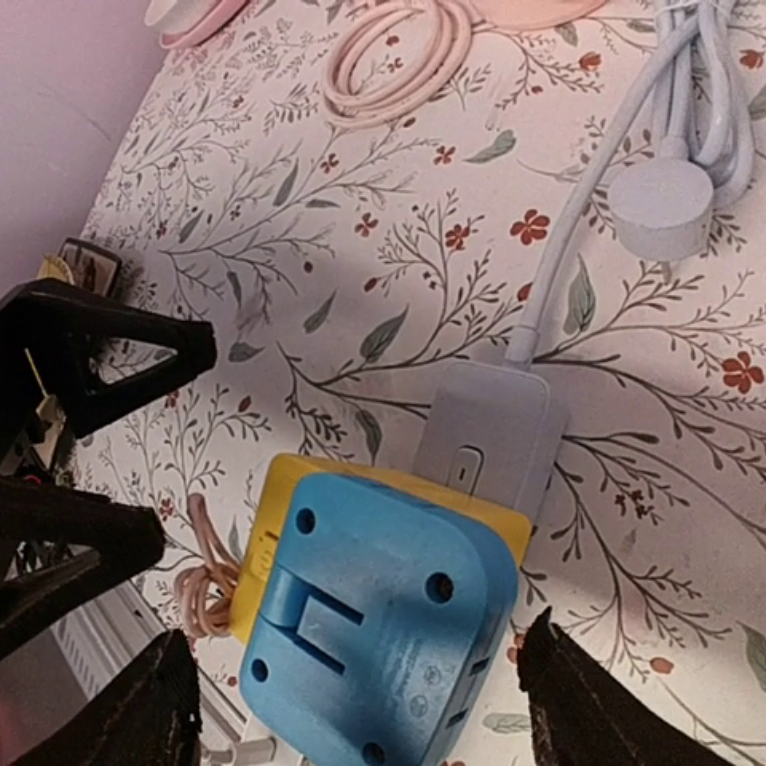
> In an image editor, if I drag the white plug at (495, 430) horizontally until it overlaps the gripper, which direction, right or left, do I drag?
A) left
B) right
A
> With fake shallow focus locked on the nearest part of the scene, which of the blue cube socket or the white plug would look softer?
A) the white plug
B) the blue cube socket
A
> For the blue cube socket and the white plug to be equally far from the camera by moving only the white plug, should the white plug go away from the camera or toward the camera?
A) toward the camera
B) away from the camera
A
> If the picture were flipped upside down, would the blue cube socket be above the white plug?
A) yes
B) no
A
